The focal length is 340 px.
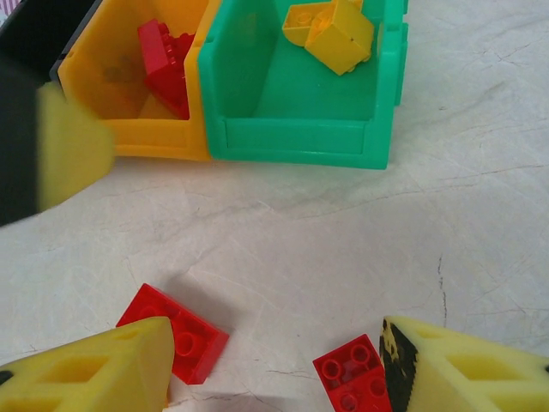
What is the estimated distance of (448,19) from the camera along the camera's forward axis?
0.276 metres

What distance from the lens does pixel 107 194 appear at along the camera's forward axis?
0.295 m

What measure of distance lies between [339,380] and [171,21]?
34.7 centimetres

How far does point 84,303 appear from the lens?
25.2 centimetres

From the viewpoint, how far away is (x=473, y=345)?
7.1 centimetres

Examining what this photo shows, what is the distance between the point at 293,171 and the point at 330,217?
0.156 ft

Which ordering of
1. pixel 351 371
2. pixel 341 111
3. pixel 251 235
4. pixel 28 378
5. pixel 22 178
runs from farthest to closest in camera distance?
pixel 341 111, pixel 251 235, pixel 351 371, pixel 22 178, pixel 28 378

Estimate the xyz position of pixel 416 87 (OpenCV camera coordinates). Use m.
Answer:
(0.111, -0.091, 0.255)

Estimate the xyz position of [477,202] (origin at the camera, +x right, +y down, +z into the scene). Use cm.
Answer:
(12.7, -0.3, 20.5)

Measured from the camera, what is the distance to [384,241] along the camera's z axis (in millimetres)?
210

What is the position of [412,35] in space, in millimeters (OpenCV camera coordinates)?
(118, -143, 279)

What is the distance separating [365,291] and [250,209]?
0.099 meters

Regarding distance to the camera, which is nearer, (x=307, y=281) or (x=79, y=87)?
(x=307, y=281)

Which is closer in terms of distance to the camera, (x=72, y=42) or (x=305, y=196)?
(x=305, y=196)

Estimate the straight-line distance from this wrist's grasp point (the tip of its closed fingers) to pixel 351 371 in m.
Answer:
0.100

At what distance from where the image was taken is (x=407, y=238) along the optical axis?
0.207 meters

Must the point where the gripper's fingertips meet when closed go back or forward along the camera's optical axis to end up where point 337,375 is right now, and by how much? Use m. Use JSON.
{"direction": "forward", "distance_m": 0.071}

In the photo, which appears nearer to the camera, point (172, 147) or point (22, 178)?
point (22, 178)

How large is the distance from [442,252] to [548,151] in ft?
0.309

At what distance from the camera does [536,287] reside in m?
0.177

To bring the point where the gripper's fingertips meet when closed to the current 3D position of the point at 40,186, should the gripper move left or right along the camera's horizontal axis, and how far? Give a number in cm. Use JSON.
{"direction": "left", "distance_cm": 6.5}

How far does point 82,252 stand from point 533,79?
1.183 feet

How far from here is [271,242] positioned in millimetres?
231

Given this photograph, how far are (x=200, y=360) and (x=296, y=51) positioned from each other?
26.1 cm

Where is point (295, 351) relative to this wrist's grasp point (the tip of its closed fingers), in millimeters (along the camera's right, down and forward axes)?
(13, 49, 104)

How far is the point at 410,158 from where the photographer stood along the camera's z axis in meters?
0.230

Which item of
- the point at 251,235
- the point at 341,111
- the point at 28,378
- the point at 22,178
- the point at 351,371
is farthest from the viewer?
the point at 341,111
